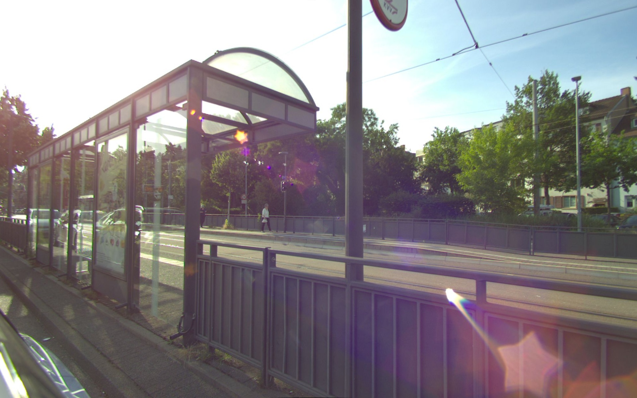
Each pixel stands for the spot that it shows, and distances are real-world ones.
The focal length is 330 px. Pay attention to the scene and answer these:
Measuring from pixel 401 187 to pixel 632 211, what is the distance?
27913 mm

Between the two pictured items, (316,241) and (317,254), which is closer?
(317,254)

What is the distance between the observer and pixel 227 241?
16479mm

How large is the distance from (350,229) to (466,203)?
39.7ft

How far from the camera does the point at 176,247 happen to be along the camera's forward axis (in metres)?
14.0

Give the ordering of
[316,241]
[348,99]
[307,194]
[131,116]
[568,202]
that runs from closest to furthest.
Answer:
1. [348,99]
2. [131,116]
3. [316,241]
4. [307,194]
5. [568,202]

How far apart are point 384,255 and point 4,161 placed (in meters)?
15.8

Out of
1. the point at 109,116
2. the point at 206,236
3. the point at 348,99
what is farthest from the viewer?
the point at 206,236

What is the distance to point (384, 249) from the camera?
11.8 metres

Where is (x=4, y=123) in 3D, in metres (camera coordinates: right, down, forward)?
(-12.62, -2.93, 13.53)

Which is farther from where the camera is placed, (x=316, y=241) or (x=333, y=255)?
(x=316, y=241)

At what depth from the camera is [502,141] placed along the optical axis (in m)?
21.9

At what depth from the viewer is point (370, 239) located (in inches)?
593

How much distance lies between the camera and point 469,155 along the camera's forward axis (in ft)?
81.1

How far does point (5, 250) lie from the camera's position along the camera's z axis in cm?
1025

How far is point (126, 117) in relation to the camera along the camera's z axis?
4.05 meters

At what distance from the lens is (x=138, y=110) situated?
386cm

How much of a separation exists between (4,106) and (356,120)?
17.8 m

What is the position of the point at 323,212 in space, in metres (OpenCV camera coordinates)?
(0.95, 1.35, 32.25)

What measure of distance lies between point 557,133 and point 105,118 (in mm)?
42473

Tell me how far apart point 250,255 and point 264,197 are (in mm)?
20570

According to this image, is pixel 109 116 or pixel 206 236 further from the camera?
pixel 206 236

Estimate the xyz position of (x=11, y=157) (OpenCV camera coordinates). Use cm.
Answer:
(-1242, -162, 1361)
